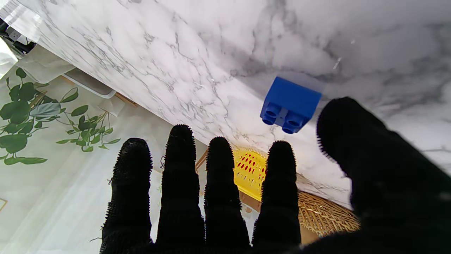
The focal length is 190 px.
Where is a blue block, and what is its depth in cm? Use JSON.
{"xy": [291, 101], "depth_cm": 12.4}
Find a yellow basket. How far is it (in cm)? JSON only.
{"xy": [249, 169], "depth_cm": 33.0}
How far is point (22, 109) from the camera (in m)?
0.613
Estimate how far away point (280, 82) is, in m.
0.128
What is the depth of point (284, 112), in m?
0.127
